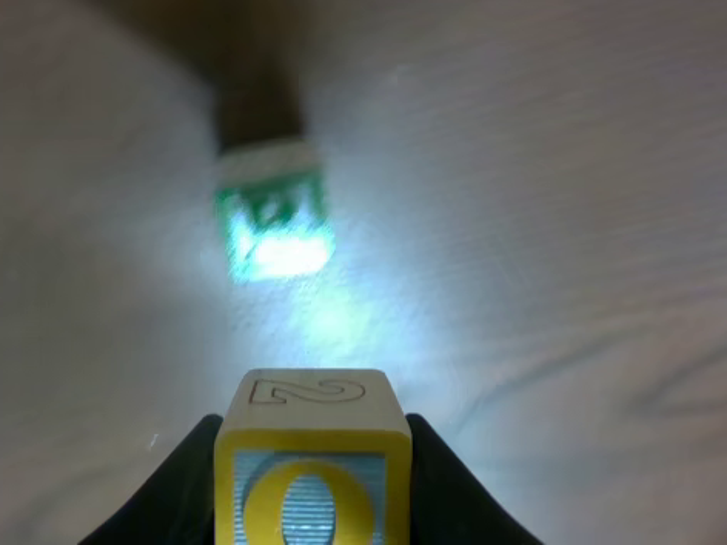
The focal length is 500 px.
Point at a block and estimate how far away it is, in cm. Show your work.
Pixel: (314, 438)
Endpoints: (214, 457), (410, 457)
Apparent span = 410 - 214 = 196 px
True span ≈ 2.8 cm
Depth = focal length * true span / apparent span = 500 * 2.8 / 196 = 7.1 cm
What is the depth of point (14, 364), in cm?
19.2
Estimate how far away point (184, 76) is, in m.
0.147
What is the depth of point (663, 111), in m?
0.163
